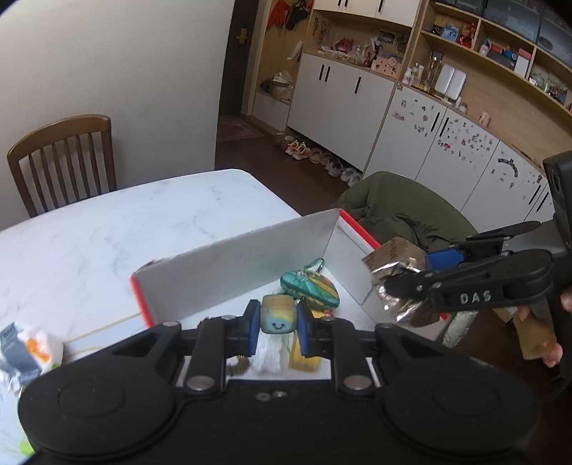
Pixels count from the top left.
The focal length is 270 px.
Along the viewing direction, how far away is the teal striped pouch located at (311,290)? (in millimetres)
Somewhere near 329 mm.
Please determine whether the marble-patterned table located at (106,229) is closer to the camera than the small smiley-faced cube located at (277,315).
No
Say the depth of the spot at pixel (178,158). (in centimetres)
Maybe 121.4 cm.
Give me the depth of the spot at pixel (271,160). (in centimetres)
Around 227.7 cm.
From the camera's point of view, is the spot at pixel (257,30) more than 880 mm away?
Yes
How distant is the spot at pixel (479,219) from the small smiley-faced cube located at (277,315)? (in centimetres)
I'd say 179.9 cm.
